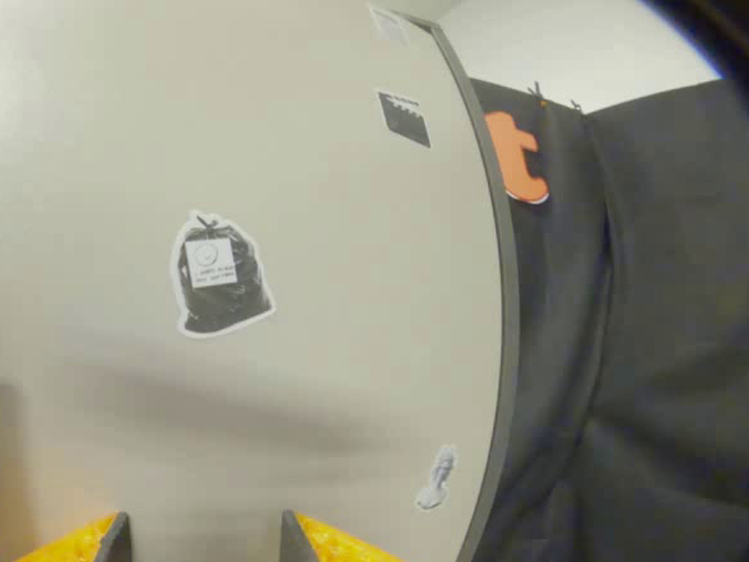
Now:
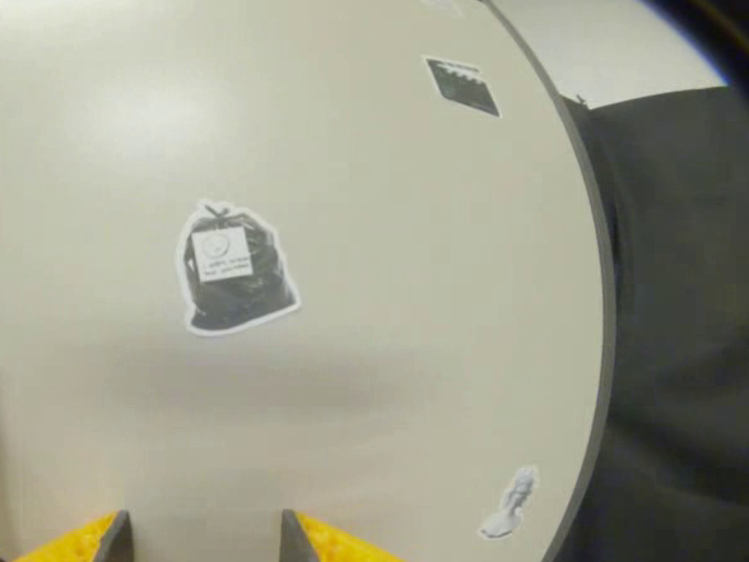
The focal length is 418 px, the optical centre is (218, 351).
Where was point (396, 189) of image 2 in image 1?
[341, 201]
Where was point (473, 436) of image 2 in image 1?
[422, 436]
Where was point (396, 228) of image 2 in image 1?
[339, 239]
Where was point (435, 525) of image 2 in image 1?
[386, 521]
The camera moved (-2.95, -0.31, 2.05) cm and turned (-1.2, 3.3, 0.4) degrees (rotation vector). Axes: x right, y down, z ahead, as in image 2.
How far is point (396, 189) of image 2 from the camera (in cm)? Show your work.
Same point in image 1: (341, 201)
Lens distortion: too large to triangulate
Estimated depth ≈ 15.0 cm
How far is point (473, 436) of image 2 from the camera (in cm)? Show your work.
Same point in image 1: (422, 436)
Lens distortion: too large to triangulate
Estimated depth ≈ 15.8 cm
